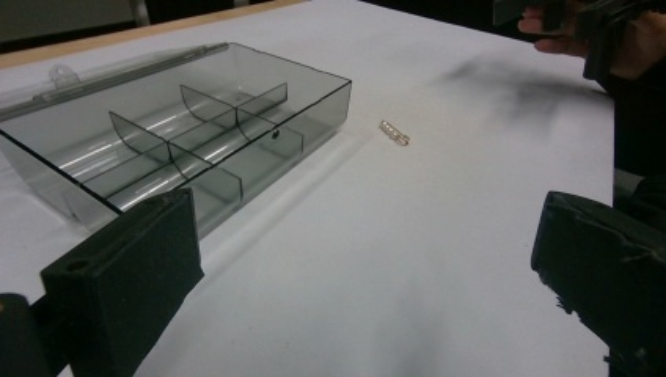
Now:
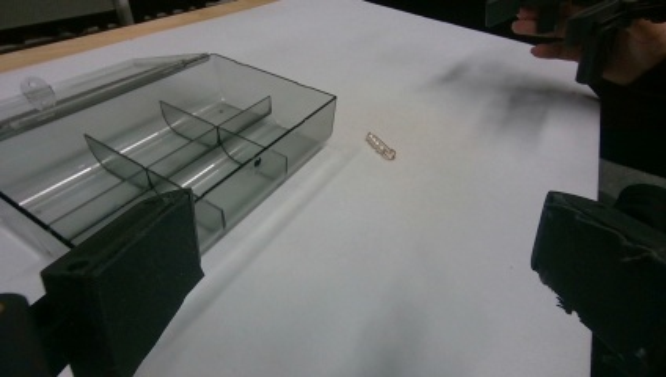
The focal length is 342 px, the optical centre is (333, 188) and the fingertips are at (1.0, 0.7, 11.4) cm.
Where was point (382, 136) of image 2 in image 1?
[395, 124]
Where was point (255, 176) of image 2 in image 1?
[271, 155]
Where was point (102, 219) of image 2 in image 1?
[126, 187]
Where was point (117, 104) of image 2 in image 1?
[140, 85]
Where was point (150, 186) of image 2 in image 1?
[170, 160]
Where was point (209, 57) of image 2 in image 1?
[228, 46]
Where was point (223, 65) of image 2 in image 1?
[242, 53]
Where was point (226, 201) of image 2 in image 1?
[244, 173]
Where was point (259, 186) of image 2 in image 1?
[275, 164]
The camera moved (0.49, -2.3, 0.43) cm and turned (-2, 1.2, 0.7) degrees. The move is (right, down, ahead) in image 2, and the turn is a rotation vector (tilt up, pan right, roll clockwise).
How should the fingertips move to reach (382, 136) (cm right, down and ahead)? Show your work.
Match in image 1: (395, 124)
Lens distortion: small
Corrected for the turn = (395, 124) rotated by (2, -1.2, -0.7) degrees = (387, 111)
Parallax in y = 111 - 136 = -25 px
Pixels from centre = 111 - 188 = -77 px
Depth = (focal length * move down - pixels from centre * move ahead) / parallax = (342 * (-2.3) - (-77) * 0.43) / (-25) = (-786.6 - (-33.11)) / (-25) = -753.49 / (-25) = 30.1 cm
Right of the camera = (x - centre x) * depth / focal length = (382 - 333) * 30.1 / 342 = 4.3 cm
Down from the camera = (y - centre y) * depth / focal length = (136 - 188) * 30.1 / 342 = -4.6 cm
From the fingertips = (right, down, depth) - fingertips = (4.3, -4.6, 30.1) - (1.0, 0.7, 11.4) = (3.3, -5.3, 18.7) cm
Between the fingers? no
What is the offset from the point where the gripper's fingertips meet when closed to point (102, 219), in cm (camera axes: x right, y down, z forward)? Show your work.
Match in image 1: (126, 187)
Lens distortion: small
Corrected for the turn = (126, 187) rotated by (2, -1.2, -0.7) degrees = (116, 178)
Parallax in y = 178 - 219 = -41 px
Pixels from centre = 178 - 188 = -10 px
Depth = (focal length * move down - pixels from centre * move ahead) / parallax = (342 * (-2.3) - (-10) * 0.43) / (-41) = (-786.6 - (-4.3)) / (-41) = -782.3 / (-41) = 19.1 cm
Right of the camera = (x - centre x) * depth / focal length = (102 - 333) * 19.1 / 342 = -12.9 cm
Down from the camera = (y - centre y) * depth / focal length = (219 - 188) * 19.1 / 342 = 1.7 cm
From the fingertips = (right, down, depth) - fingertips = (-12.9, 1.7, 19.1) - (1.0, 0.7, 11.4) = (-13.9, 1.0, 7.7) cm
Between the fingers? no
